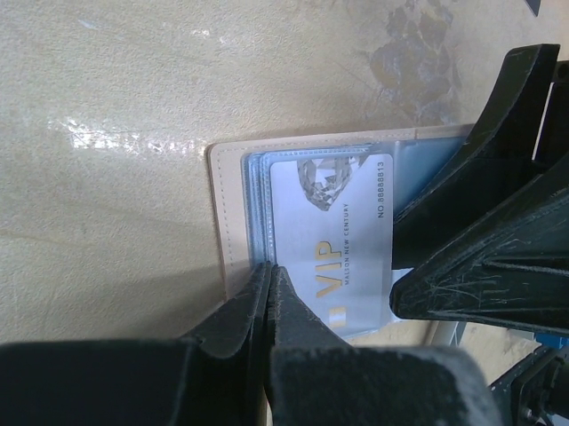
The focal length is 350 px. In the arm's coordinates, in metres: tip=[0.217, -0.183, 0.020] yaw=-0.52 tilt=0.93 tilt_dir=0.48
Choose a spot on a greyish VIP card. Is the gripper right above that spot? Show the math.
Greyish VIP card: at (333, 231)
Going straight down, the gripper lands at: (259, 268)
Error right in the picture ≈ 0.025 m
Error up in the picture ≈ 0.018 m
Picture right, in the arm's axes = (cos(yaw), sin(yaw)) = (cos(-0.52), sin(-0.52)) = (0.868, -0.497)
Picture up, in the arm's axes = (-sin(yaw), cos(yaw)) = (0.497, 0.868)
Move = error right * picture right + error up * picture up = 0.025 * (0.868, -0.497) + 0.018 * (0.497, 0.868) = (0.031, 0.003) m
Target = tip + move = (0.217, -0.183) + (0.031, 0.003) = (0.248, -0.180) m
Length of the move = sqrt(0.031^2 + 0.003^2) = 0.031 m
Lined up (within 0.02 m)? 0.031 >= 0.02, so no
